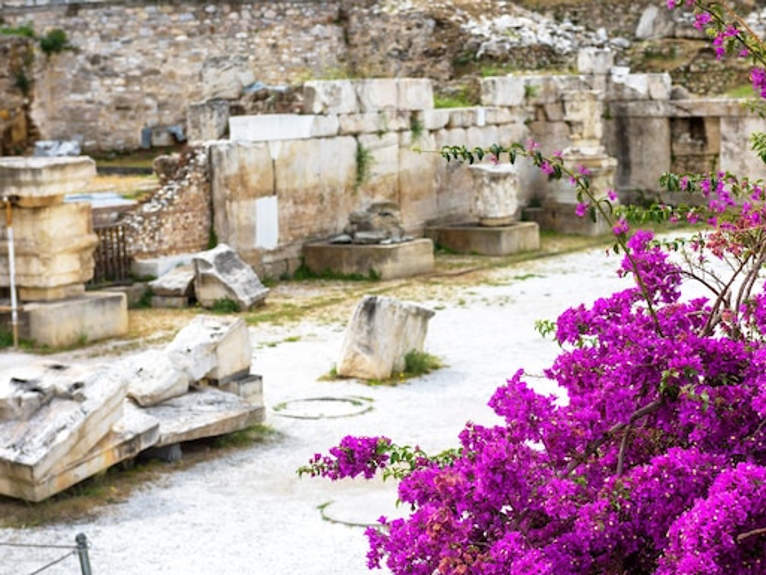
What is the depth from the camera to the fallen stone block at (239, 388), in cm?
990.6
